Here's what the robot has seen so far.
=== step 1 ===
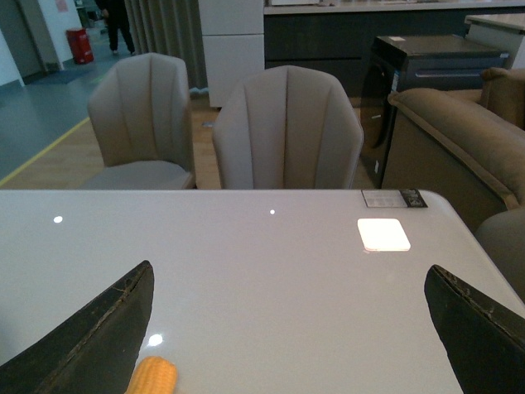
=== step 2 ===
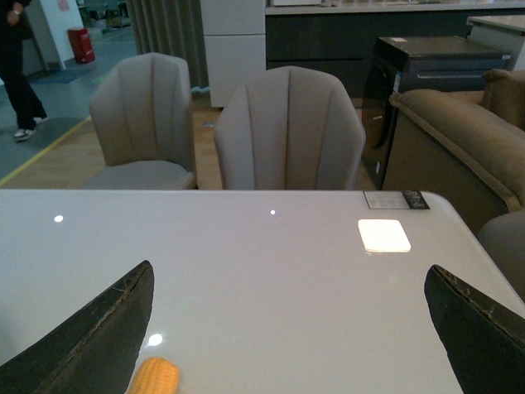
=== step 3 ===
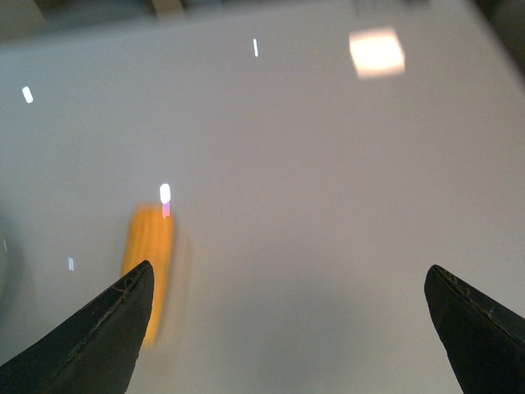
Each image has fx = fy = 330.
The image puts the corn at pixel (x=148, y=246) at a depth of 12.3 inches.
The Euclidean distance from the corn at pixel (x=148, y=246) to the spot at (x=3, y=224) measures 8.4 inches.
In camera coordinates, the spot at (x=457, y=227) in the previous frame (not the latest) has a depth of 27.5 inches.
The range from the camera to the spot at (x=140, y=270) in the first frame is 3.6 inches.
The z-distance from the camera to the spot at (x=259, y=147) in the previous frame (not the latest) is 40.7 inches.
